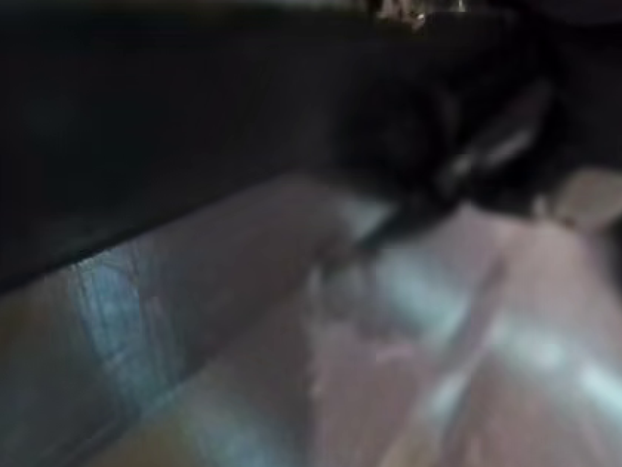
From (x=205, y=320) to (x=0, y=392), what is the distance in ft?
0.136

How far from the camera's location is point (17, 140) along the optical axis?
80mm

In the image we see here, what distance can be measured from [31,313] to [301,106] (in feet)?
0.275

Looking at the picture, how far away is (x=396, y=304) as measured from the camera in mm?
151

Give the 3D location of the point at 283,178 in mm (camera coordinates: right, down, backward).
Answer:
(-8, -16, -127)

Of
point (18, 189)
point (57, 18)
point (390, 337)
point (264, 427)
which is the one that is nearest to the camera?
point (57, 18)

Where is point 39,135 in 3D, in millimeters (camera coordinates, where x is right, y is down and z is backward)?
(-51, -18, -82)

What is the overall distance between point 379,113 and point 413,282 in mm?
60

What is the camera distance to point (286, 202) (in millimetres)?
128

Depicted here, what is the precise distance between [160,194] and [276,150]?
0.122ft

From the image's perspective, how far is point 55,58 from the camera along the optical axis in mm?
79

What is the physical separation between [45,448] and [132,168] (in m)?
0.058

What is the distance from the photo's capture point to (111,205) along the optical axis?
0.304ft

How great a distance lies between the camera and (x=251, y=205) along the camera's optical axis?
4.69 inches

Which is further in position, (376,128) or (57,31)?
(376,128)

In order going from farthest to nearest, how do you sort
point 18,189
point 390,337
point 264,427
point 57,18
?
point 390,337
point 264,427
point 18,189
point 57,18

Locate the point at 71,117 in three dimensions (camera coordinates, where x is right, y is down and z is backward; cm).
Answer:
(-4.7, -2.2, -8.5)

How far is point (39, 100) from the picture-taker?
0.265 ft

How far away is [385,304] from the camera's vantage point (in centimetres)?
14.8

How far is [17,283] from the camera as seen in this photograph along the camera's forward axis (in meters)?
0.085
